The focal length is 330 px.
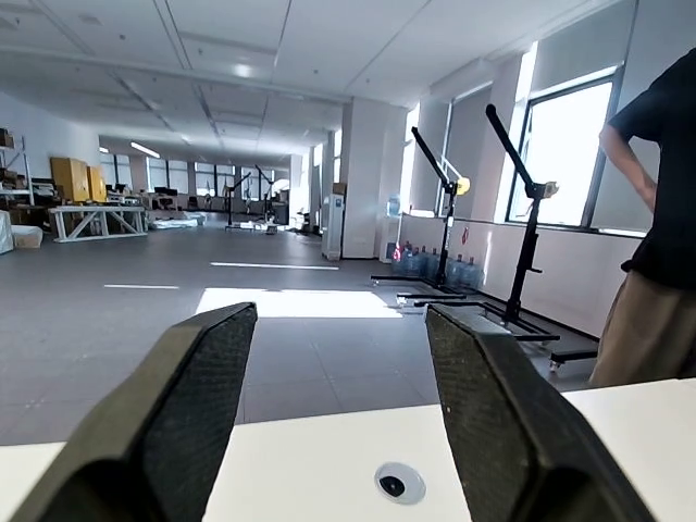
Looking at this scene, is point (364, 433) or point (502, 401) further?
point (364, 433)

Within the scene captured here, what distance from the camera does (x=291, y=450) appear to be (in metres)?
0.42

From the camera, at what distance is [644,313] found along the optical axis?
1048mm

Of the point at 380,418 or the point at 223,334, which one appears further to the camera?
the point at 380,418

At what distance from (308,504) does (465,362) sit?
35.3 centimetres

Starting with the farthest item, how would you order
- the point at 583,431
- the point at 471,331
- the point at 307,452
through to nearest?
the point at 307,452 > the point at 471,331 > the point at 583,431

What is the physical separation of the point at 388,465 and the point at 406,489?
3.6cm

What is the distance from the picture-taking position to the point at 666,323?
39.51 inches

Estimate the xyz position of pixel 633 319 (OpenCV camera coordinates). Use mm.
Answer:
(930, 112, 1073)

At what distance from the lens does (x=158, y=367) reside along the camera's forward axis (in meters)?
0.06

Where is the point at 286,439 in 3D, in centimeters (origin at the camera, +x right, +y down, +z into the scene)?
(-8.1, 20.5, 43.7)

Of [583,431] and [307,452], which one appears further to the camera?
[307,452]

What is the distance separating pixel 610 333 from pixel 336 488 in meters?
1.22

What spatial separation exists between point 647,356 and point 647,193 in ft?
1.77

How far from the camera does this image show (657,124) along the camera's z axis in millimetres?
1005

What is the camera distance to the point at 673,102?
95.3 centimetres

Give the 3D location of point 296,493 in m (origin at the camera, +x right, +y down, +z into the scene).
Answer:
(-0.056, 0.226, 0.359)

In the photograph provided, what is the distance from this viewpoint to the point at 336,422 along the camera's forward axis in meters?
0.48

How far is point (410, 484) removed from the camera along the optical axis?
0.38 m

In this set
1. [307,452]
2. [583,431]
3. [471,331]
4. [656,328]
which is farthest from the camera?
[656,328]

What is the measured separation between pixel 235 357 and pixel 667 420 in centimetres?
74.4

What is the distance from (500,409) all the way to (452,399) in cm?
2.3

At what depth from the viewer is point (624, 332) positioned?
109.7 centimetres
